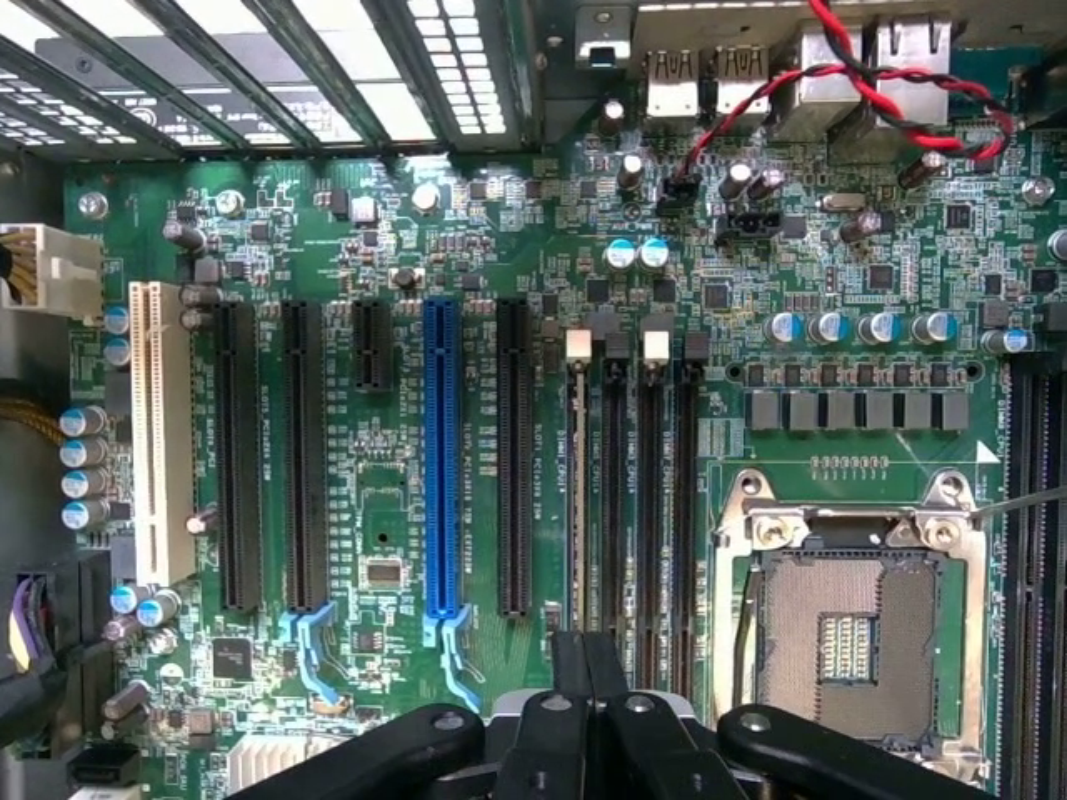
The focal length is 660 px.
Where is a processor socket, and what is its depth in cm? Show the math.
Location: (851, 642)
Edge pixels: (712, 620), (983, 625)
Size in pixels = sqrt((983 - 712)^2 + (625 - 620)^2) = 271 px
True size: about 7.7 cm
Distance = focal length * true size / size in pixels = 660 * 7.7 / 271 = 18.8 cm
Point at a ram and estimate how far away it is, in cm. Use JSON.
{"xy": [579, 500], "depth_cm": 18.5}
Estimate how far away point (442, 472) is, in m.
0.187
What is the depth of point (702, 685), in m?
0.190
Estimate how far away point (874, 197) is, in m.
0.183
